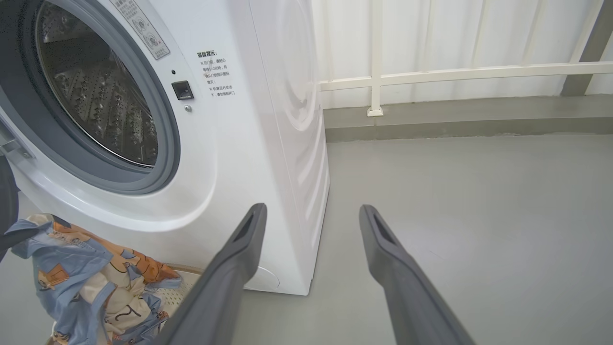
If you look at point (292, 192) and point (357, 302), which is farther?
point (357, 302)

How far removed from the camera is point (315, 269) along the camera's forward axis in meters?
0.519

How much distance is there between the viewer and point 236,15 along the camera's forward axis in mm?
201

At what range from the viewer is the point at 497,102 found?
89.9 cm

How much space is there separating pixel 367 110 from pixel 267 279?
79.2 centimetres

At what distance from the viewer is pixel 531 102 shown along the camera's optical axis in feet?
2.839

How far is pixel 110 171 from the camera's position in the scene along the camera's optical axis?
400mm

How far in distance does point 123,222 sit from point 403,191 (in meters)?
0.655

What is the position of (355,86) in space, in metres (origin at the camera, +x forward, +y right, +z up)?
(0.882, 0.184, 0.319)

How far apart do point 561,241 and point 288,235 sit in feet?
1.899

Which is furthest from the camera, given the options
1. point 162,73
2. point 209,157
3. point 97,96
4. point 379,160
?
point 379,160

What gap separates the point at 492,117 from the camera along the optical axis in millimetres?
817

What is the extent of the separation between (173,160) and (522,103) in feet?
3.829

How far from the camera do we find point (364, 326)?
0.410m

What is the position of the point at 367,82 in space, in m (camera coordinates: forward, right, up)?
(0.874, 0.226, 0.333)

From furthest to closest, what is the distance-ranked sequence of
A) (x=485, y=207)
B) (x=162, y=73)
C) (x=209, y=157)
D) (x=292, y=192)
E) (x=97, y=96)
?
(x=485, y=207), (x=97, y=96), (x=292, y=192), (x=209, y=157), (x=162, y=73)

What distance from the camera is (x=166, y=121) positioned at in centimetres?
28.6

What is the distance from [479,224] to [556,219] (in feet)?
0.563

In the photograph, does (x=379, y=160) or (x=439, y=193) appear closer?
(x=439, y=193)

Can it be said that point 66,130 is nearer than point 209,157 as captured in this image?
No

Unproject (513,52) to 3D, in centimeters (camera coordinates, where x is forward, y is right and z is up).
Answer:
(78.2, 71.5, 41.4)

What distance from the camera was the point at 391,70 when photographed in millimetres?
885

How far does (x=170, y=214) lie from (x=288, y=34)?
0.336 meters
